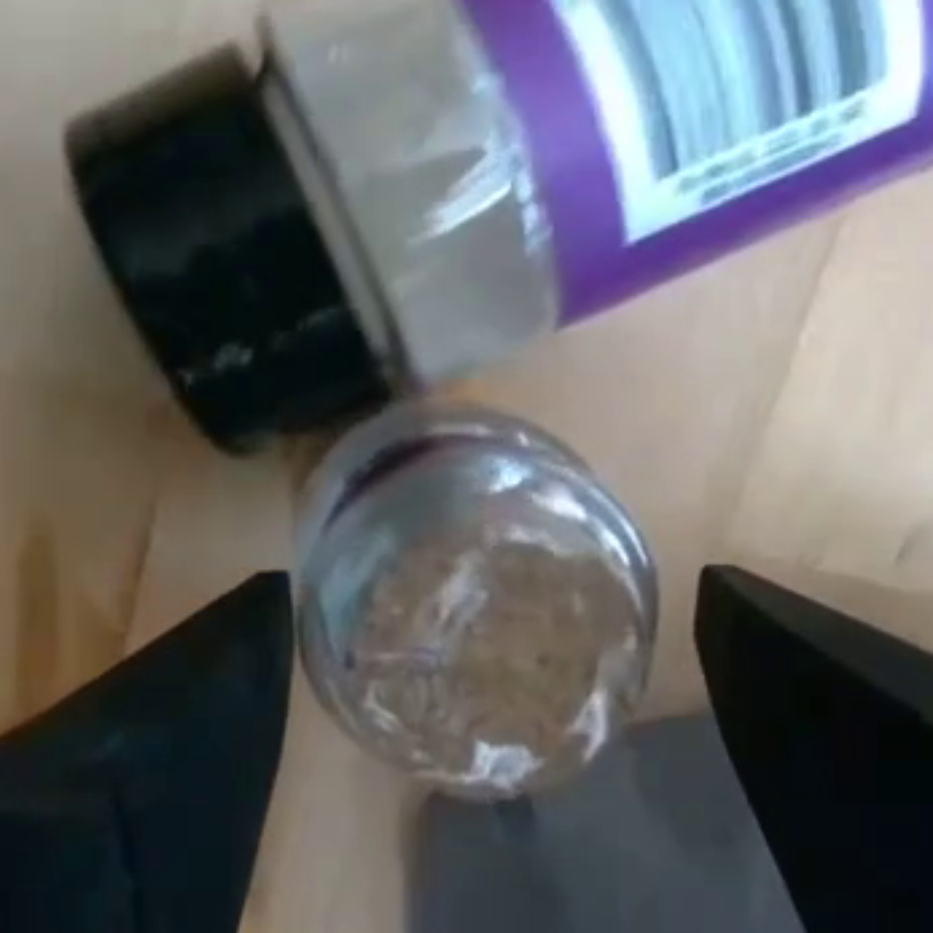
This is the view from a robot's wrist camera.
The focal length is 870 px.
**Question:** From the wrist camera view, how far is the fallen purple-labelled black-capped jar at pixel column 622, row 149 from the fingertips? Report lengths in inches.
**Answer:** The gap from the gripper tips to the fallen purple-labelled black-capped jar at pixel column 622, row 149 is around 2.2 in.

